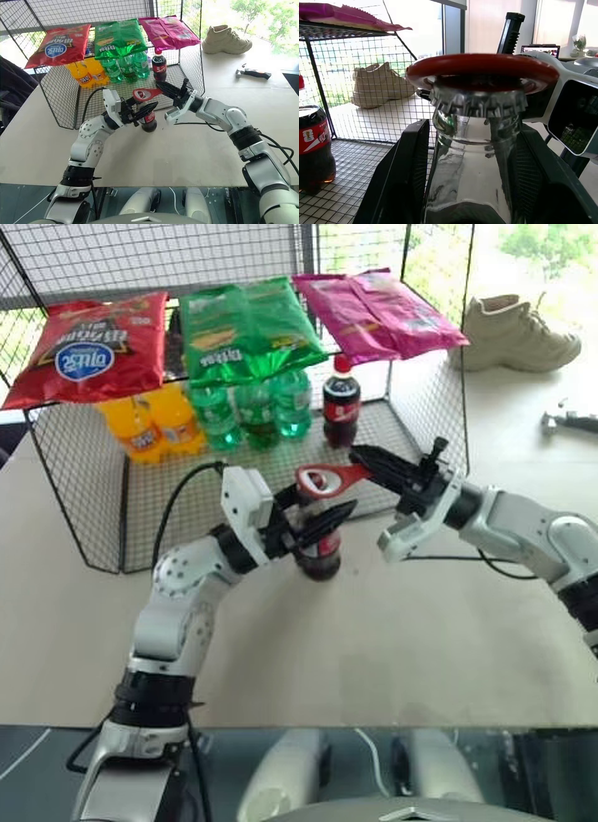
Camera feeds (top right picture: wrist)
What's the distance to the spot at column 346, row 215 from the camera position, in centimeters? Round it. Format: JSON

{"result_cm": 21}

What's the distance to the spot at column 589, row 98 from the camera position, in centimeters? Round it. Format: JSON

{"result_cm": 11}

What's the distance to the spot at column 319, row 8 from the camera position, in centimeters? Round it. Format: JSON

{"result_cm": 15}

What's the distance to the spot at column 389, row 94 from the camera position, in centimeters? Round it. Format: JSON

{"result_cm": 61}

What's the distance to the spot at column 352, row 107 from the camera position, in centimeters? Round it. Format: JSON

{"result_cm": 58}

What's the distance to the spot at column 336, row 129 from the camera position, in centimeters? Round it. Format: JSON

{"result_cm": 42}

